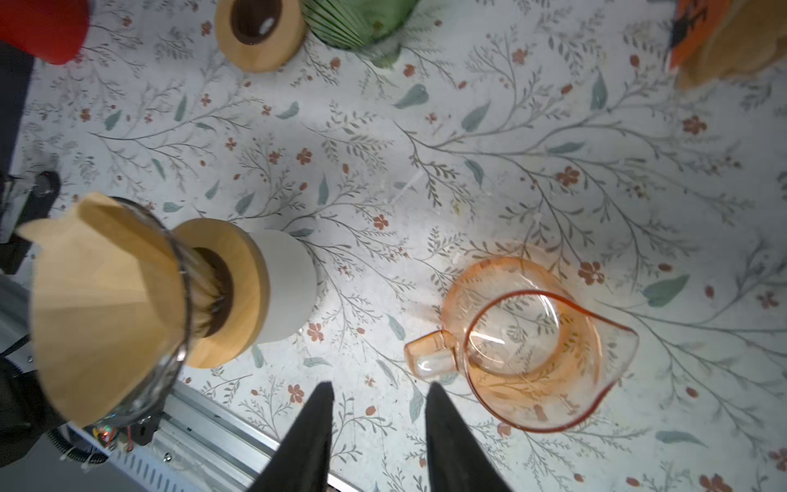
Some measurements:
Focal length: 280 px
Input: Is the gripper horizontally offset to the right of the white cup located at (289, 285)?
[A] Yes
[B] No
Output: A
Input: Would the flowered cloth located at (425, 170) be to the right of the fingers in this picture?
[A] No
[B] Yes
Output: B
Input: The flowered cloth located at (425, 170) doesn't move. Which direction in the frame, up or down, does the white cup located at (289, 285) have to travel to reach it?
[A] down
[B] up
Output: B
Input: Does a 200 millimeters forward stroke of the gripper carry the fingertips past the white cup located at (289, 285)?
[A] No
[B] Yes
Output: B
